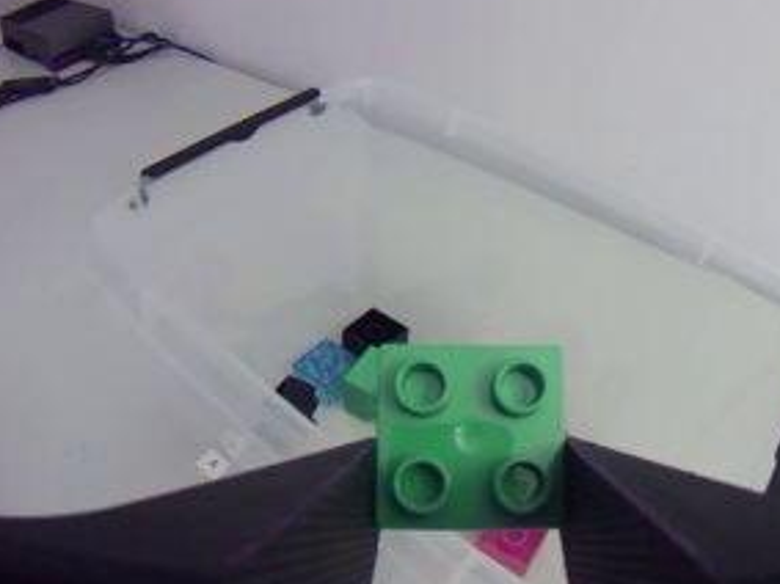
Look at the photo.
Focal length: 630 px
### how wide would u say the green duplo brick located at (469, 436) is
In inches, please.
1.2 inches

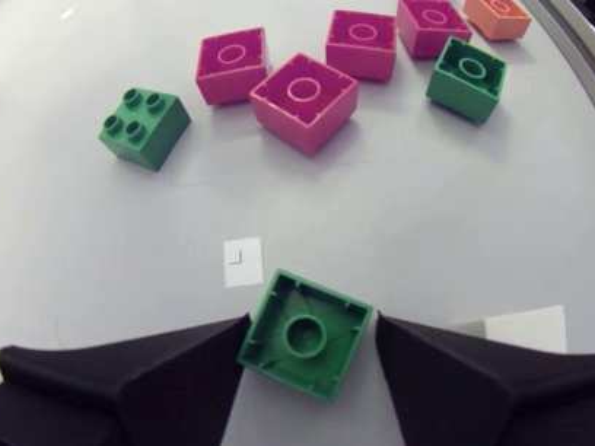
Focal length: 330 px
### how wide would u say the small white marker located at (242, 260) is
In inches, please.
0.6 inches

